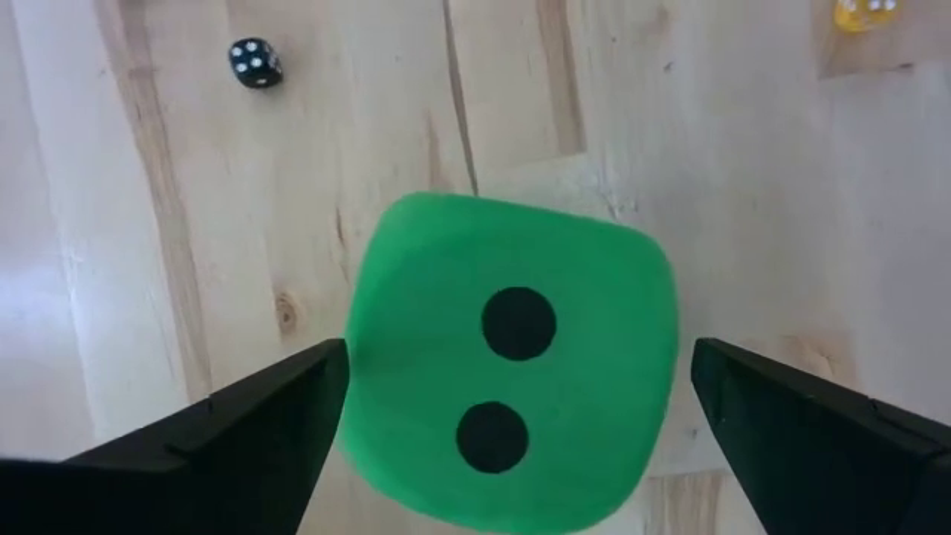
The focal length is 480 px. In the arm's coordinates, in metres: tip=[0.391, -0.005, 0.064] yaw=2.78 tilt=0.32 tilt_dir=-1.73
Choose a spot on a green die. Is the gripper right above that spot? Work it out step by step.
Green die: at (505, 382)
Spot straight below the gripper: (524, 355)
Gap right in the image ~ -0.004 m
Gap up in the image ~ -0.006 m
Image right, in the arm's axes = (cos(yaw), sin(yaw)) = (cos(2.78), sin(2.78)) = (-0.935, 0.354)
Image up, in the arm's axes = (-sin(yaw), cos(yaw)) = (-0.354, -0.935)
Move = gap right * image right + gap up * image up = -0.004 * (-0.935, 0.354) + (-0.006) * (-0.354, -0.935) = (0.006, 0.004) m
Goal = tip + move = (0.391, -0.005) + (0.006, 0.004) = (0.397, -0.001) m
Length of the move = sqrt(0.006**2 + 0.004**2) = 0.007 m
Lined up (within 0.02 m)? 0.007 < 0.02, so yes
